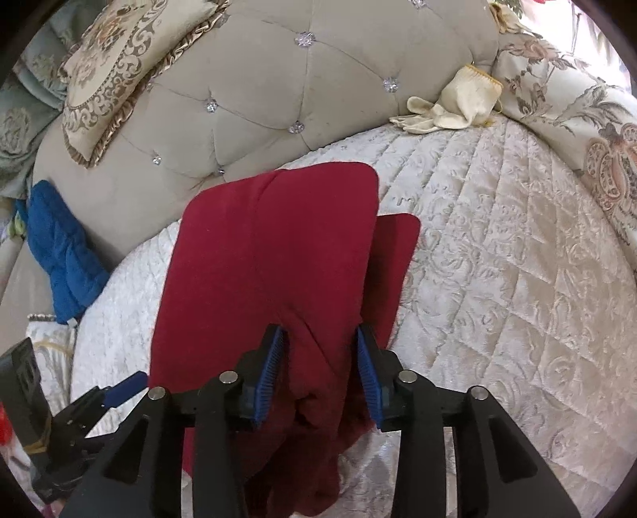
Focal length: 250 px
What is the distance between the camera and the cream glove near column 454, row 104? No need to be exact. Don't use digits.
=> two hundred thirty-five millimetres
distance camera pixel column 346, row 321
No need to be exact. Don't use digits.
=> one hundred fourteen millimetres
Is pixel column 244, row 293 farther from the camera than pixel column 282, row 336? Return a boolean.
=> true
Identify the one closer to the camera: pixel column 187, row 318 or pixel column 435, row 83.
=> pixel column 187, row 318
